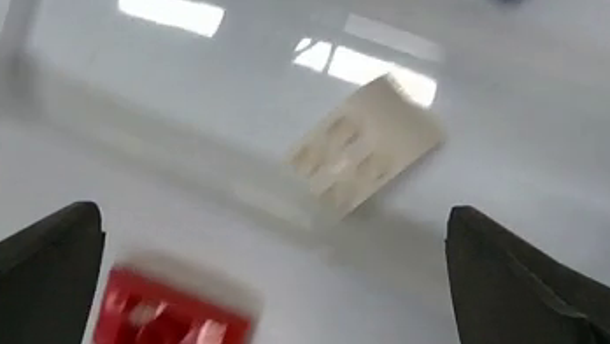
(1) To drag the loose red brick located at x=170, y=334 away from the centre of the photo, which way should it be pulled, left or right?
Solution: left
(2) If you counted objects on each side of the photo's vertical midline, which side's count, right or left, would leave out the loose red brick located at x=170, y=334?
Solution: right
